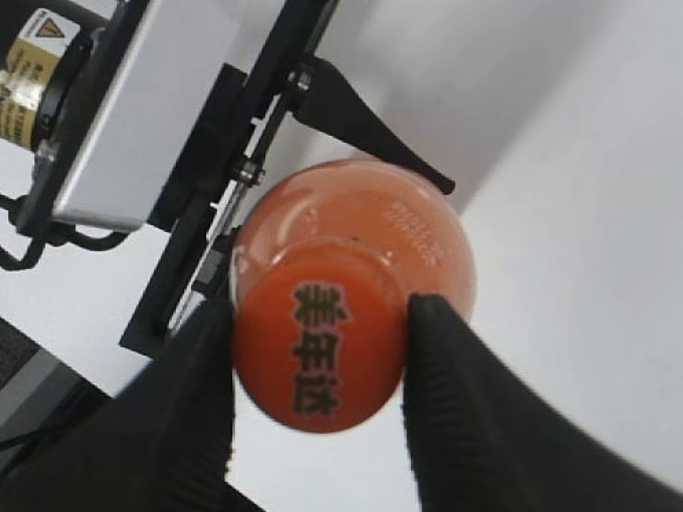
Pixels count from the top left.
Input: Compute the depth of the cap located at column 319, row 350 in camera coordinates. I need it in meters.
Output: 0.112 m
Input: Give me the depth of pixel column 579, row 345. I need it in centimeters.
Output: 34.1 cm
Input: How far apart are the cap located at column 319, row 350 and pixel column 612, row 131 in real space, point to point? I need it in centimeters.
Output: 25.8 cm
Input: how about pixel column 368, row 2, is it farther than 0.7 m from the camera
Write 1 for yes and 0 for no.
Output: 0
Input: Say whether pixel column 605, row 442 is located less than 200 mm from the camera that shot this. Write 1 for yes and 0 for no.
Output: 0
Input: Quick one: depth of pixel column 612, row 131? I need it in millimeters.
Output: 321 mm
